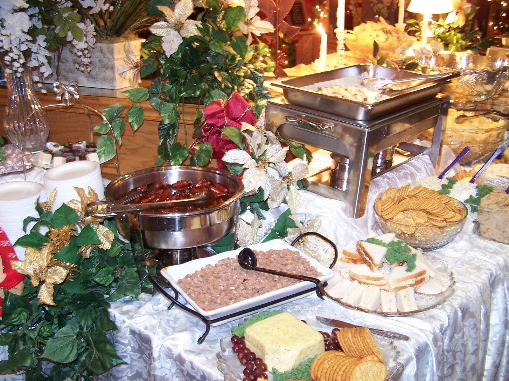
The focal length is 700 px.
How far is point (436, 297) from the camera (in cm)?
170.0
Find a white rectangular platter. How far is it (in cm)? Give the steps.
Pixel: (251, 302)
Endpoints: (171, 285), (333, 274)
Size in pixels = sqrt((333 - 171)^2 + (285 - 274)^2) = 162 px
Real size ≈ 37.9 cm
Depth = focal length * real size / size in pixels = 700 * 37.9 / 162 = 163.8 cm
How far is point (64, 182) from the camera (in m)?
1.681
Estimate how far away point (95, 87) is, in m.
2.672
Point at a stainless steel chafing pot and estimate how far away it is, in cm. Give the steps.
Pixel: (176, 222)
Endpoints: (89, 211), (239, 211)
Size in pixels = 239 - 89 = 150 px
Real size ≈ 35.3 cm
Depth = focal length * real size / size in pixels = 700 * 35.3 / 150 = 164.7 cm
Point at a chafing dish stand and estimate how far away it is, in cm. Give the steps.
Pixel: (357, 143)
Endpoints: (265, 128), (441, 137)
Size in pixels = sqrt((441 - 265)^2 + (137 - 128)^2) = 176 px
Real size ≈ 52.9 cm
Depth = focal length * real size / size in pixels = 700 * 52.9 / 176 = 210.4 cm
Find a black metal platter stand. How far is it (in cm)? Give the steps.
Pixel: (208, 321)
Endpoints: (168, 306), (335, 264)
Size in pixels = sqrt((335 - 168)^2 + (306 - 264)^2) = 172 px
Real size ≈ 40.0 cm
Depth = focal length * real size / size in pixels = 700 * 40.0 / 172 = 162.8 cm
